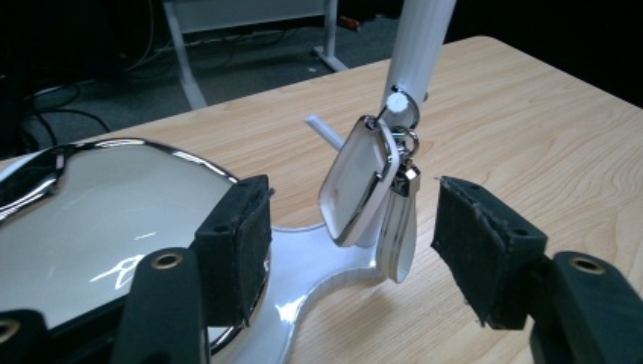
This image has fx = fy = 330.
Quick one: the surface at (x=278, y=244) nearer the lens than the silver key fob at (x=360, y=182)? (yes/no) No
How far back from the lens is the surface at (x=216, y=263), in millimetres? Approx. 72 millimetres
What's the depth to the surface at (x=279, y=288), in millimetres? Approx. 222 millimetres
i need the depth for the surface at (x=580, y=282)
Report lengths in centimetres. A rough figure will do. Approx. 6 centimetres
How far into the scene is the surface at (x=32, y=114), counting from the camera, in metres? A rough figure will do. Approx. 1.38 metres
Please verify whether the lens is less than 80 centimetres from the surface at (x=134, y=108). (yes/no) No
